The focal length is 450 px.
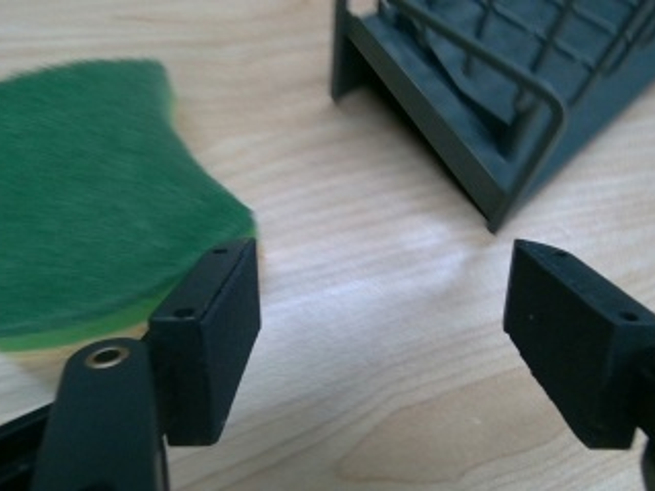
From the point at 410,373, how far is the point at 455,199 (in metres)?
0.07

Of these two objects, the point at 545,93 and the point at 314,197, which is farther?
the point at 314,197

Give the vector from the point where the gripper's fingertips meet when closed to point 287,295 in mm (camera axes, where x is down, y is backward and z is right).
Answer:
(9, -35, -27)

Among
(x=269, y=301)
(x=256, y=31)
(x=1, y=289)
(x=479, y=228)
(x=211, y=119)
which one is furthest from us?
(x=256, y=31)

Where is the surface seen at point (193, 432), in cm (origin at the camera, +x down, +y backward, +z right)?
(3.1, -7.3, -2.2)

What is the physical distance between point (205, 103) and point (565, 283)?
6.45 inches

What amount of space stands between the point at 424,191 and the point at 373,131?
0.04 m

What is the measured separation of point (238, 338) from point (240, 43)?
0.17 metres

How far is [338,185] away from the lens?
0.573 feet

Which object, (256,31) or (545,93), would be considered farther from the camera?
(256,31)

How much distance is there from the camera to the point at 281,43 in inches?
8.60

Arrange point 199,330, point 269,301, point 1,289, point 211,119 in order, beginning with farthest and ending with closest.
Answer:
1. point 211,119
2. point 269,301
3. point 1,289
4. point 199,330

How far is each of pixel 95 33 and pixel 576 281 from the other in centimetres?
23.1

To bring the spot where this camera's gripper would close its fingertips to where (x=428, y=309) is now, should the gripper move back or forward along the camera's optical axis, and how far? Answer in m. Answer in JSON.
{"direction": "forward", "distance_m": 0.036}

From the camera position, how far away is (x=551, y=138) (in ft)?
0.40

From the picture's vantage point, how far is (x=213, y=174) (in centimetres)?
17.3

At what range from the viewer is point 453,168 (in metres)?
0.17

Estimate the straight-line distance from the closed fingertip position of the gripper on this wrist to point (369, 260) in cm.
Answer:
4.4

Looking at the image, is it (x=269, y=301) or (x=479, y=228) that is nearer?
(x=269, y=301)

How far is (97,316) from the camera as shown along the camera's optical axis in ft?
0.37

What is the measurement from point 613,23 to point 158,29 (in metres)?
0.22

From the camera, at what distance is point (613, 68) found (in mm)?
197

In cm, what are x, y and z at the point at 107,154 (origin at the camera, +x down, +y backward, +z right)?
(-2.8, -13.8, -6.7)

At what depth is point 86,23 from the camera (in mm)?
216

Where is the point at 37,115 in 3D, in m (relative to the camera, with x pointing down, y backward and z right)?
(-0.042, -0.145, -0.093)

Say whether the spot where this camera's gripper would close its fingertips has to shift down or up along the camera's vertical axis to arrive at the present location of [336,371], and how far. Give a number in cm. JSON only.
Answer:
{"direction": "down", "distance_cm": 3.1}

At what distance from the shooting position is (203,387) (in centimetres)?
7.1
